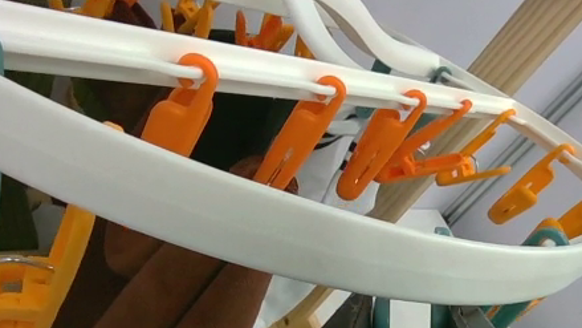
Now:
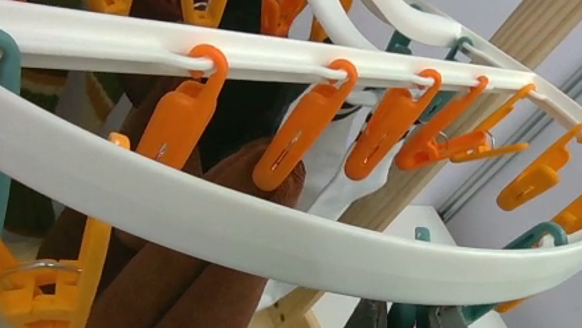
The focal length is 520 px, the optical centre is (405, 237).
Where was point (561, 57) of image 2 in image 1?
[562, 62]
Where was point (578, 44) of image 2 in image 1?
[579, 49]
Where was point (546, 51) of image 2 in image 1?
[538, 61]
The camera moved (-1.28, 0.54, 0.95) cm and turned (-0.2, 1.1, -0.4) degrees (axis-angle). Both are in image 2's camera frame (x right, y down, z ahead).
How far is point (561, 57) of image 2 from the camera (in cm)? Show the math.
In image 1: (562, 62)
Lens distortion: small
Without the rotation = (562, 62) rotated by (0.2, -1.1, 0.4) degrees = (553, 62)
Disparity in x = 553 - 561 = -8 px, too small to triangulate
Depth ~ 94.2 cm
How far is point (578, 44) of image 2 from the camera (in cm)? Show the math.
In image 1: (579, 49)
Lens distortion: small
Without the rotation = (579, 49) rotated by (0.2, -1.1, 0.4) degrees = (569, 49)
Disparity in x = 569 - 578 = -9 px, too small to triangulate
Depth ~ 93.0 cm
